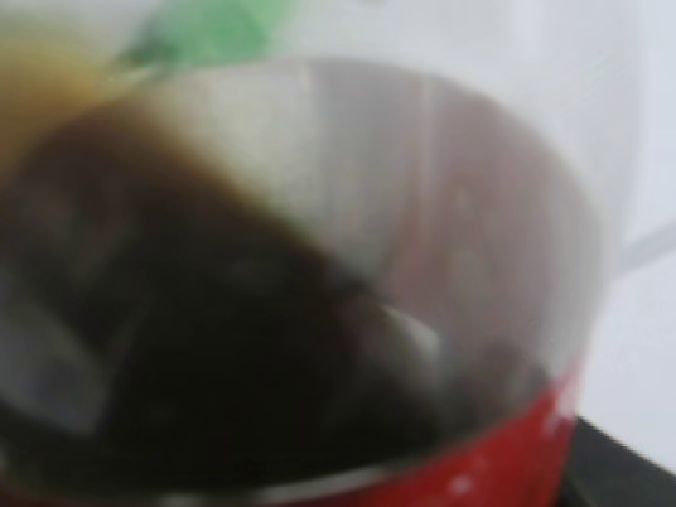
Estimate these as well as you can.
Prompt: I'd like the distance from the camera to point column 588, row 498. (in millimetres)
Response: Approx. 67 mm.

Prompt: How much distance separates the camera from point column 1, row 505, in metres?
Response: Approx. 0.07 m.

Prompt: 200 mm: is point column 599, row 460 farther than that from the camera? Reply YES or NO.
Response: NO.

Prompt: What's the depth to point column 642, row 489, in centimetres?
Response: Approx. 7 cm.

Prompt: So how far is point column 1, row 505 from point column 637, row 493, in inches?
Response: Approx. 3 in.

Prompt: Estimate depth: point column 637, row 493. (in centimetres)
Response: Approx. 7 cm.

